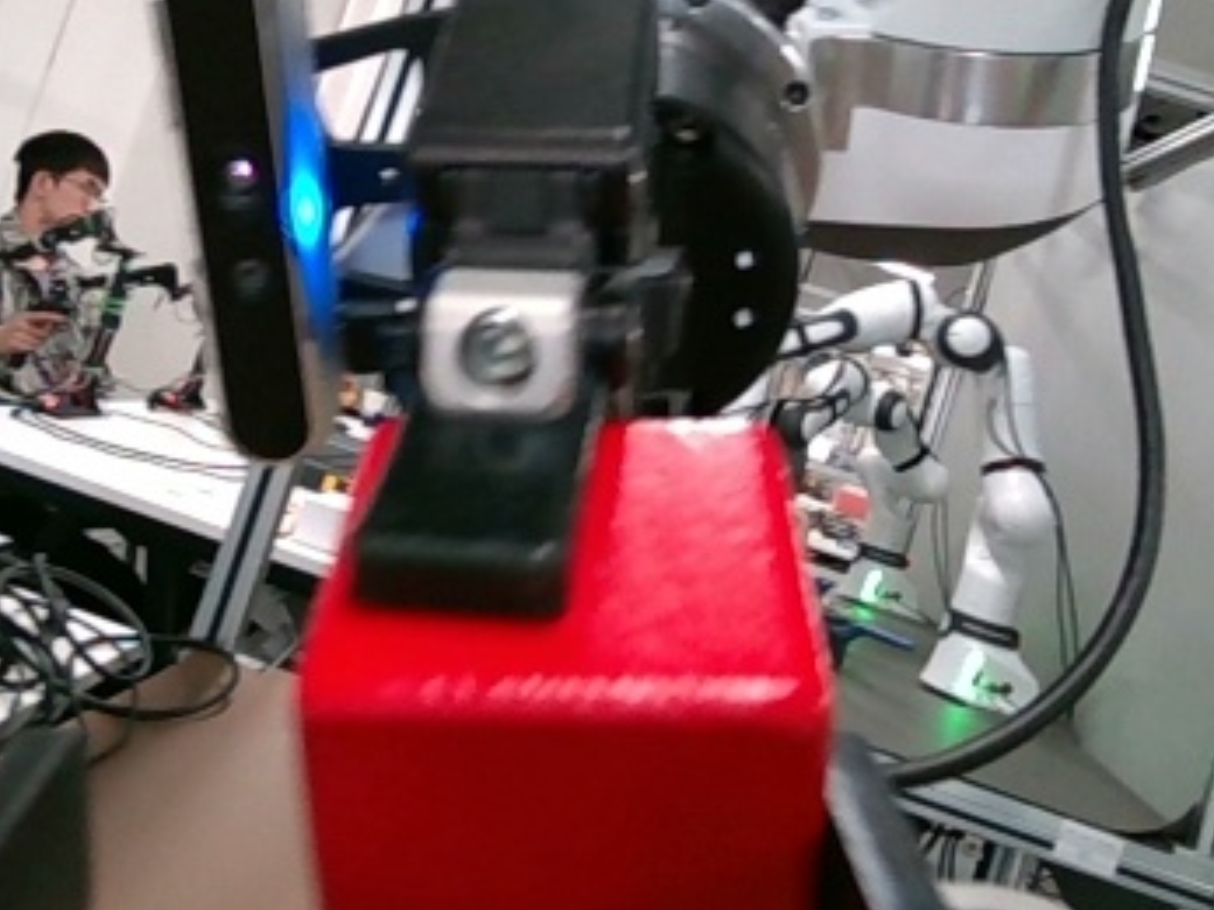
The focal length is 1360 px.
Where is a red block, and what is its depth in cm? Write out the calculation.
Location: (565, 750)
Endpoints: (302, 742), (827, 742)
Apparent span = 827 - 302 = 525 px
Real span ~ 4.8 cm
Depth = focal length * real span / apparent span = 1360 * 4.8 / 525 = 12.4 cm
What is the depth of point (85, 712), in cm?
100.1
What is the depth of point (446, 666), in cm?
12.6
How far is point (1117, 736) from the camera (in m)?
2.13
